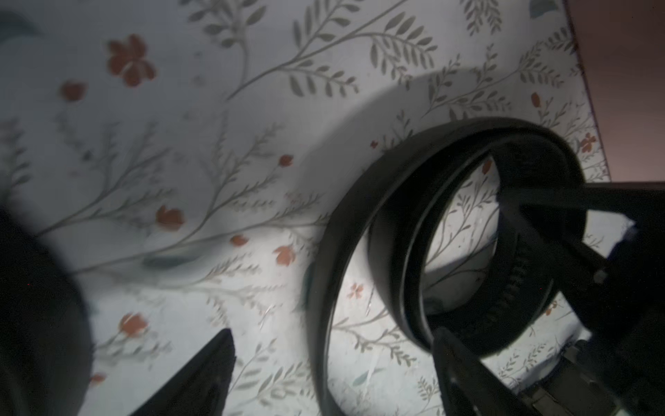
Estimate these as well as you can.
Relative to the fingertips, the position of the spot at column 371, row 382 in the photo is lower.
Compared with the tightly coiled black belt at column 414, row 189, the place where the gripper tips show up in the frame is lower.
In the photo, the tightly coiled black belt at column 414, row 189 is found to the right of the gripper.
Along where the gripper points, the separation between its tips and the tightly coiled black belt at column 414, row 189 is 1.5in.
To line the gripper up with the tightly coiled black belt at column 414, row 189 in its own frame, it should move 1.5in right and 1.8in up.
